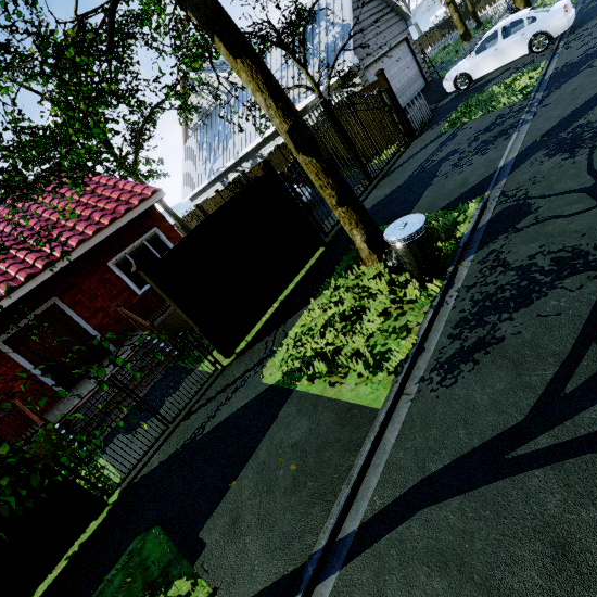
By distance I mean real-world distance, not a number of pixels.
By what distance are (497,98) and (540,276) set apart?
29.0 feet

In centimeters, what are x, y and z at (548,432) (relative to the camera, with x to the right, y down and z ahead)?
(205, 109, 278)

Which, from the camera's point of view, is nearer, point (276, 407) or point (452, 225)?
point (276, 407)

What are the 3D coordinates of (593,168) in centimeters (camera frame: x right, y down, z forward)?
(446, -196, 493)

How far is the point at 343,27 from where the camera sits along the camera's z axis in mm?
13661

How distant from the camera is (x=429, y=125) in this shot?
41.9 ft

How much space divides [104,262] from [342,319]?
341 inches

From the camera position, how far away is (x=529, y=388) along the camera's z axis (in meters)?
3.14

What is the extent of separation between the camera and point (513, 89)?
32.4ft

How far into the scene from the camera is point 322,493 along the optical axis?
372 cm

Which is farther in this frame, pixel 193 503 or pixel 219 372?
pixel 219 372

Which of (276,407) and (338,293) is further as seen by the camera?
(338,293)

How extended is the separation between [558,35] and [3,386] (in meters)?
20.1

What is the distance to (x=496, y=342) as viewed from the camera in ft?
12.3

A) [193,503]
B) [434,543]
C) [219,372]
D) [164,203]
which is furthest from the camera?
[164,203]

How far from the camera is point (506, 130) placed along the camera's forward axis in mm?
8088

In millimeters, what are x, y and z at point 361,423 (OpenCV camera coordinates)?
(751, 1457, 4084)

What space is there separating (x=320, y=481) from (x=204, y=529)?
160 centimetres

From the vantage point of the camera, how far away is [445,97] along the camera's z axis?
49.0 ft

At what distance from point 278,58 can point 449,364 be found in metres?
19.1

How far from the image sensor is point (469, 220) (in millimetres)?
6035

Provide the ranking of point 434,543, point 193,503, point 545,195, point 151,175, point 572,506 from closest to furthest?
point 572,506 < point 434,543 < point 193,503 < point 545,195 < point 151,175

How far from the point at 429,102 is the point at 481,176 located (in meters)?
10.3
